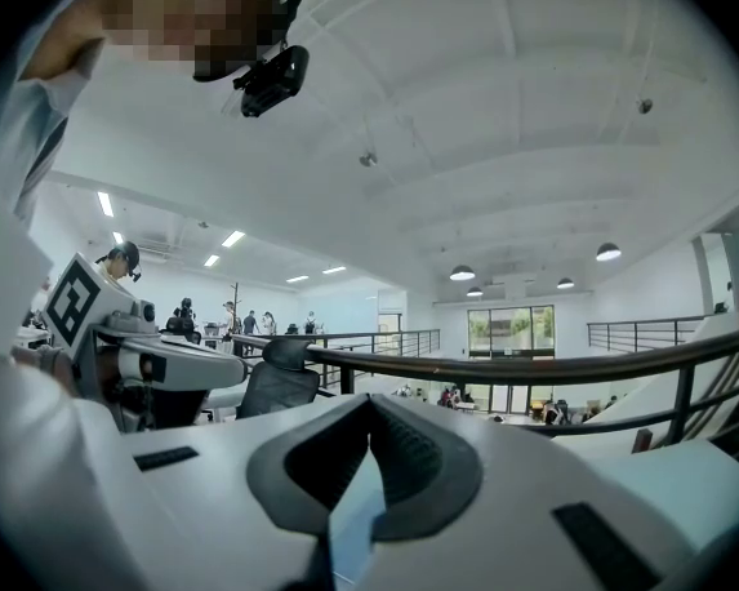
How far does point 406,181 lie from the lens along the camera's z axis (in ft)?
10.07

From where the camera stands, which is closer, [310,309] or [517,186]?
[517,186]

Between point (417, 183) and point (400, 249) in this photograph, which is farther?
point (400, 249)

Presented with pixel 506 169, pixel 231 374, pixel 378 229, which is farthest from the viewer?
pixel 378 229

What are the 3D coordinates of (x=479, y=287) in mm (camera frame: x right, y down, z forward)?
(3643, -287, 5931)

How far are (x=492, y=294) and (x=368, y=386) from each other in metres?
5.20

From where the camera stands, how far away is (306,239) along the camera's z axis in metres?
2.45

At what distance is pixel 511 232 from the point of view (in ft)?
13.15

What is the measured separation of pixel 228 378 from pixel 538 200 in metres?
4.85

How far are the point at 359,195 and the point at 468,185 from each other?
6.548 feet

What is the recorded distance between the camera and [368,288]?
18.331 feet

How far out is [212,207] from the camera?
4.922ft

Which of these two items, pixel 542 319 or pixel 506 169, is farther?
pixel 542 319

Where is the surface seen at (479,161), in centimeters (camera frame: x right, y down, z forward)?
(172.4, -213.1, 247.9)

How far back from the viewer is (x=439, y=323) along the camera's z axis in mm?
6717

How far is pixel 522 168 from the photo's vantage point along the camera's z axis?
235.2cm

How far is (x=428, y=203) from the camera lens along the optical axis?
11.658ft

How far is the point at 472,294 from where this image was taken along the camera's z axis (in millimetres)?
5855

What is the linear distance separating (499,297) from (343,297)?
5119 millimetres

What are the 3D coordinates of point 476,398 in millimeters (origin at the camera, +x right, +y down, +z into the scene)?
(3955, 3806, 6128)

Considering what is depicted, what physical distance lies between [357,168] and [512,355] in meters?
7.04

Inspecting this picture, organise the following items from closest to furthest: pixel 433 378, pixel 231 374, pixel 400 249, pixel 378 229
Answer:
pixel 231 374 → pixel 433 378 → pixel 378 229 → pixel 400 249

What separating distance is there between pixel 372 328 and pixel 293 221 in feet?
12.02
